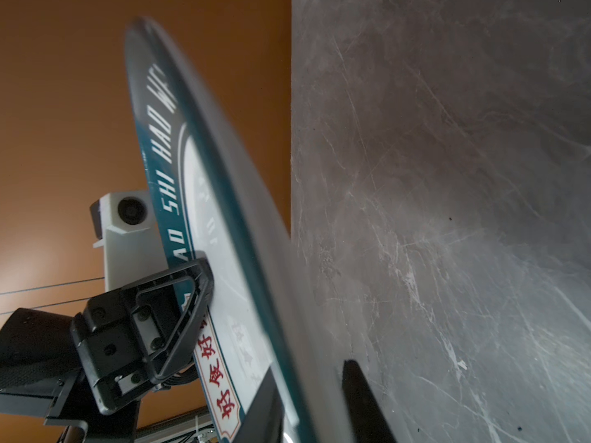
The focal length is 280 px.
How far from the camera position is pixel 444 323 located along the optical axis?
211 millimetres

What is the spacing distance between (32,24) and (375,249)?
54.8 centimetres

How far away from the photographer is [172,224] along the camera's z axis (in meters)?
0.187

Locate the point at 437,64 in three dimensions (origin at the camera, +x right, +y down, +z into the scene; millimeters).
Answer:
(104, -107, 193)

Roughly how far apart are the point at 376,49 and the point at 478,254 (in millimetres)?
195

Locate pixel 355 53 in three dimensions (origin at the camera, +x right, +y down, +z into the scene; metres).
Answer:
(0.064, -0.166, 0.286)

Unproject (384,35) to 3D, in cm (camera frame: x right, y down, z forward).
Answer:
(8.1, -15.8, 24.3)

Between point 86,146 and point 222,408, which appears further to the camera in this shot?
point 86,146

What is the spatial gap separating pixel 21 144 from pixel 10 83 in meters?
0.081

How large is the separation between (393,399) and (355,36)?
356mm

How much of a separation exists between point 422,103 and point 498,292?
13.9cm

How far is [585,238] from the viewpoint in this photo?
0.407ft

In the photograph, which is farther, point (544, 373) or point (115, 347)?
point (115, 347)

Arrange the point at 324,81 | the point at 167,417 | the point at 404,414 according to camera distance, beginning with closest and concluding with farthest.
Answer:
1. the point at 404,414
2. the point at 324,81
3. the point at 167,417

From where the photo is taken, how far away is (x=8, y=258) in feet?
1.618

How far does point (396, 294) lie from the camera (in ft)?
0.866

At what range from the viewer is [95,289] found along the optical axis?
1.802 ft

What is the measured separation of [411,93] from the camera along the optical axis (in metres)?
0.220

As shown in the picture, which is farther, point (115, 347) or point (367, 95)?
point (367, 95)

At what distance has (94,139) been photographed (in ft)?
1.556

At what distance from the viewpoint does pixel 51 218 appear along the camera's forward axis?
493 millimetres

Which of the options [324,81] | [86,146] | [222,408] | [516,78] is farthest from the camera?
[86,146]

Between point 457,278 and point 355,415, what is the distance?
0.538ft
